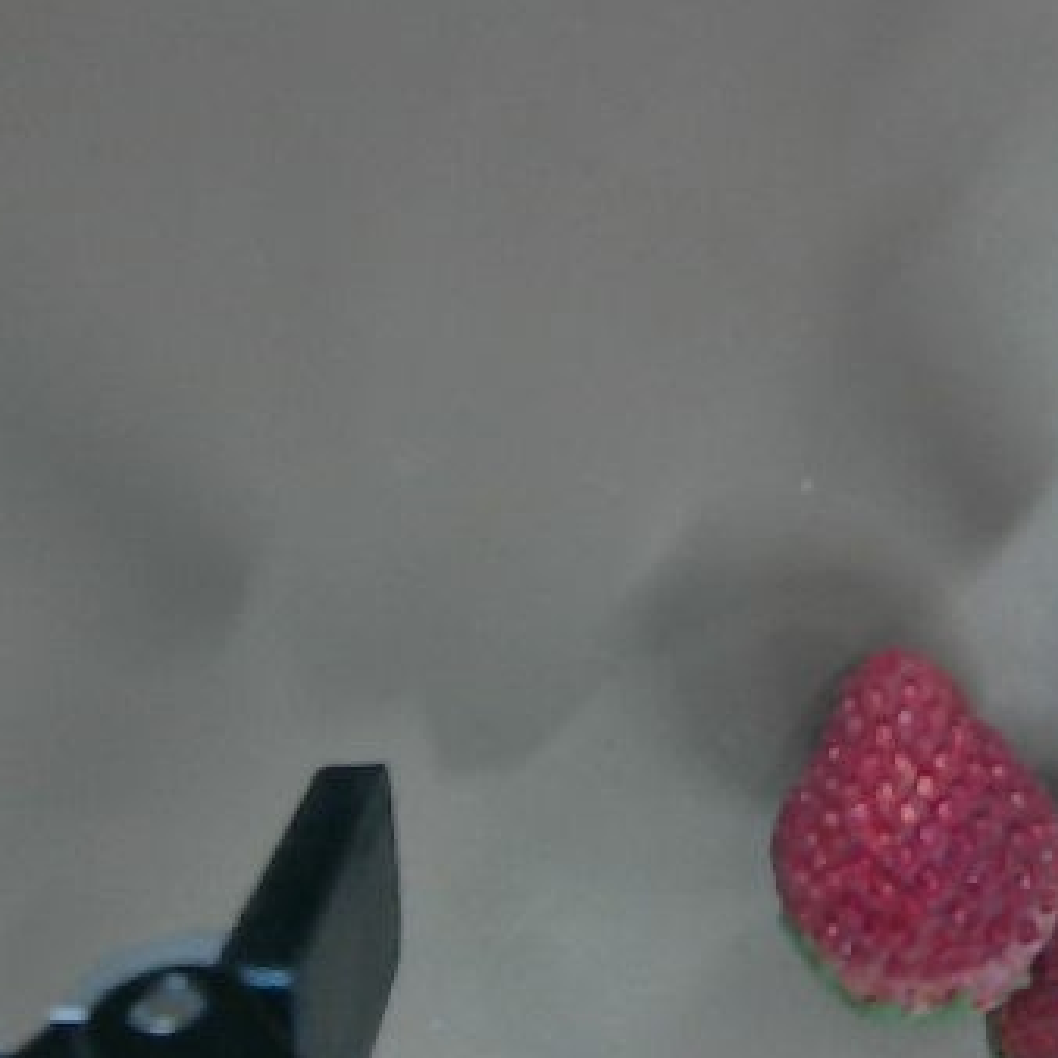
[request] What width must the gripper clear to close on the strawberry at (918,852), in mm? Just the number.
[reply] 30
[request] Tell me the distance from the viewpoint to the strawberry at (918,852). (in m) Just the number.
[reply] 0.148
